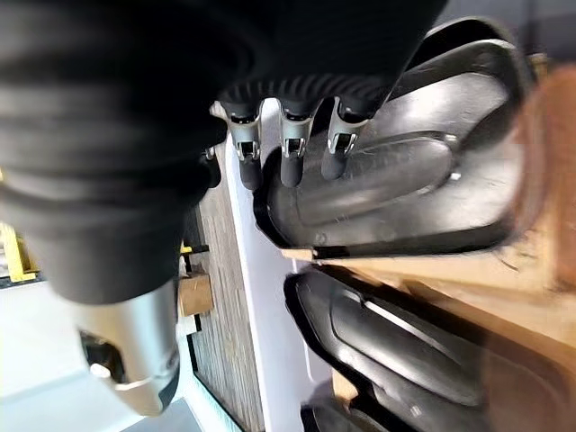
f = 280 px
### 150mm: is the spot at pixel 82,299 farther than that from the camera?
no

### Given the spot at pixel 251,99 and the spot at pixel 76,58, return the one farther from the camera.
The spot at pixel 251,99, I'd say.

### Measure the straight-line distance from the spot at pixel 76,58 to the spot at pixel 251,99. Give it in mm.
Around 51mm, point to point.

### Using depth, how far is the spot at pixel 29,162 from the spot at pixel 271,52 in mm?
Looks like 50mm.

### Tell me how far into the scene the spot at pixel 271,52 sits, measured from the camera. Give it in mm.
The camera is 61mm from the spot at pixel 271,52.

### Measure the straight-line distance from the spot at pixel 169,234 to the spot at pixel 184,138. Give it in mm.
Around 21mm.

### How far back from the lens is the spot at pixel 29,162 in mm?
It's roughly 47mm from the lens.

